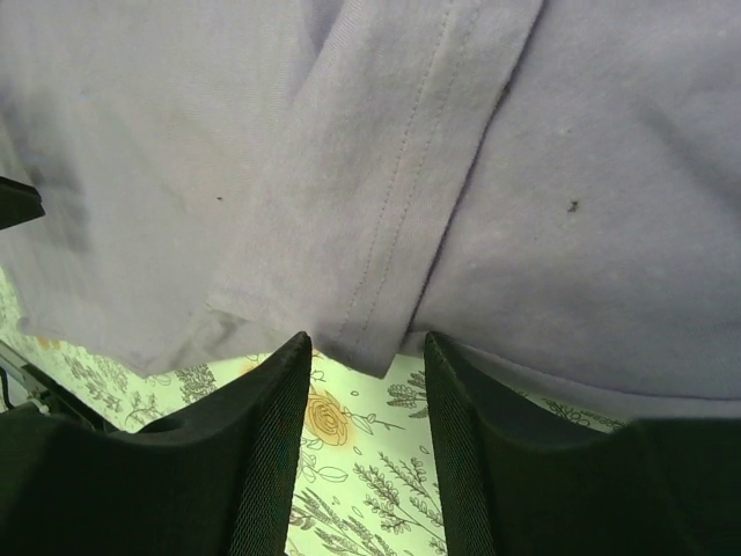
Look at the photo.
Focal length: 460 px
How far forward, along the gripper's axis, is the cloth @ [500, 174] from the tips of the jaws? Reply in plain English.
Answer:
Roughly 0.9 inches ahead of the tips.
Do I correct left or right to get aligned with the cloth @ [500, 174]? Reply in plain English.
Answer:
Pretty sure it's right.
